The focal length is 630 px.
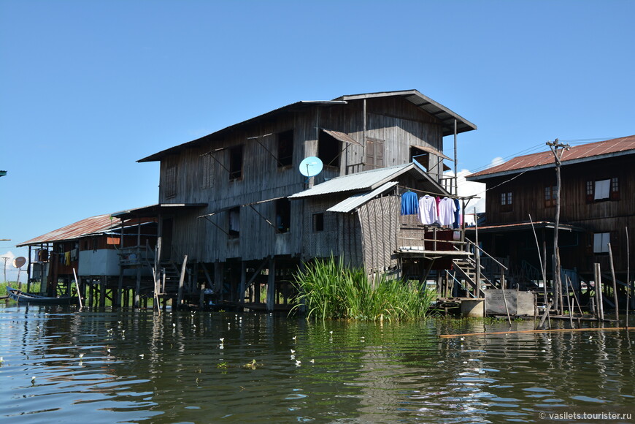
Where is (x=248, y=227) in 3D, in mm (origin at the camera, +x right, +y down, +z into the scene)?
(-2927, 666, 26781)

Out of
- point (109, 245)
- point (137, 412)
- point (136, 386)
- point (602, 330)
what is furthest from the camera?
point (109, 245)

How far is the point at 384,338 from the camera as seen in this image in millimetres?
14102

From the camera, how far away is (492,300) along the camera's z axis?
22.9 metres

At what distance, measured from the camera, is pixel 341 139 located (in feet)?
77.7

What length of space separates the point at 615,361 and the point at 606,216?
66.8 feet

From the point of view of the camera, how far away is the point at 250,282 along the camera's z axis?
2694 cm

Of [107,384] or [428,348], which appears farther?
[428,348]

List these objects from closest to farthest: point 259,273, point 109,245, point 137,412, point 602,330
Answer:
1. point 137,412
2. point 602,330
3. point 259,273
4. point 109,245

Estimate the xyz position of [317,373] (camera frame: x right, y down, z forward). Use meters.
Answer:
(0.01, 2.35, 9.19)

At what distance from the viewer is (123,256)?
3291cm

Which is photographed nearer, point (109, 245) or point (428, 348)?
point (428, 348)

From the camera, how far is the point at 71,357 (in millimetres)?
11031

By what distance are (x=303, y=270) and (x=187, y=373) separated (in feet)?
49.3

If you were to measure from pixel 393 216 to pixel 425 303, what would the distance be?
10.4ft

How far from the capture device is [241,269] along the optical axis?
30.0 meters

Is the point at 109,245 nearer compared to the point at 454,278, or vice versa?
the point at 454,278

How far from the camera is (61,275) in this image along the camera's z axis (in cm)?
4278

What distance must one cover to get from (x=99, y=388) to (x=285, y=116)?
60.6 feet

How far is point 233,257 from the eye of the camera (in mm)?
27422

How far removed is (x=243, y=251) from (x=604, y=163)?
17.1 m

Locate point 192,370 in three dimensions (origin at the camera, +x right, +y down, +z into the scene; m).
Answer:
(-1.89, 2.38, 9.52)

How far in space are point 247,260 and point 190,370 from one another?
17.5m
